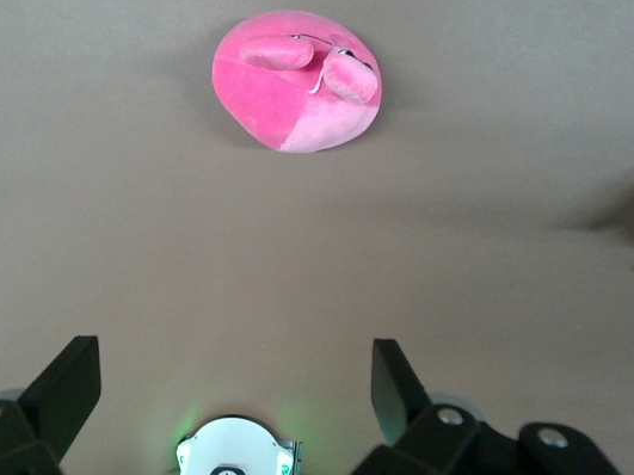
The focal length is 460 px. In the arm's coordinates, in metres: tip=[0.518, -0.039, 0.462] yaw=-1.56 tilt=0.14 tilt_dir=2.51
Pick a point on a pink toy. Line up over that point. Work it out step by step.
Pink toy: at (297, 78)
Where the gripper would land: (286, 171)
Gap right in the picture: about 0.018 m
Gap up in the picture: about 0.112 m
Picture right, in the arm's axes = (cos(yaw), sin(yaw)) = (cos(-1.56), sin(-1.56)) = (0.011, -1.000)
Picture up, in the arm's axes = (-sin(yaw), cos(yaw)) = (1.000, 0.011)
Move = gap right * picture right + gap up * picture up = 0.018 * (0.011, -1.000) + 0.112 * (1.000, 0.011) = (0.112, -0.017) m
New position = tip + move = (0.518, -0.039) + (0.112, -0.017) = (0.630, -0.056) m
Length of the move = sqrt(0.112^2 + (-0.017)^2) = 0.113 m
Lined up to begin with (within 0.02 m)? 0.113 >= 0.02, so no
